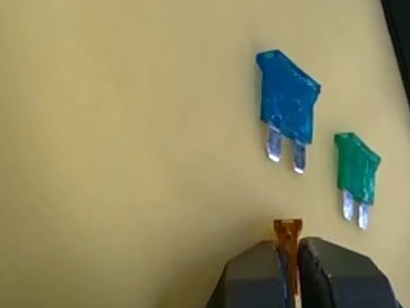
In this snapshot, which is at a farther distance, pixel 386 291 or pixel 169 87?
pixel 169 87

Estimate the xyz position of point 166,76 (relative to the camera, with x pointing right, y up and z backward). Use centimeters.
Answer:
(-0.6, 1.2, -9.6)

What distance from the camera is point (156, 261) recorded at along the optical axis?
0.09 metres

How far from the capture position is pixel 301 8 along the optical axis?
5.62 inches

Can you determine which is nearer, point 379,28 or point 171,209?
point 171,209

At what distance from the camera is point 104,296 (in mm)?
77

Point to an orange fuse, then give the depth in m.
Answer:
(285, 234), 0.109 m

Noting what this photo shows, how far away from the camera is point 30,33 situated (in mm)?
77

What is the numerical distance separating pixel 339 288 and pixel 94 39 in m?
0.05

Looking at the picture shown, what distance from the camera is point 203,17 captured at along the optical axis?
108mm

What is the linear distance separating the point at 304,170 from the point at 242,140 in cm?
2.4

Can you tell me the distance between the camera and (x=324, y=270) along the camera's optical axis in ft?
0.28

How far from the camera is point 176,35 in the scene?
0.329 ft

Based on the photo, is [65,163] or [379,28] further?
[379,28]

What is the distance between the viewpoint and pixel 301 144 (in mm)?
127

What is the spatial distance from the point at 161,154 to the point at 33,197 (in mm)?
24

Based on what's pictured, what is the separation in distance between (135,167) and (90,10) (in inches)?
0.87

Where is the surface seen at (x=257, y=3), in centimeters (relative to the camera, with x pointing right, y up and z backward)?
(1.1, 3.0, -12.5)
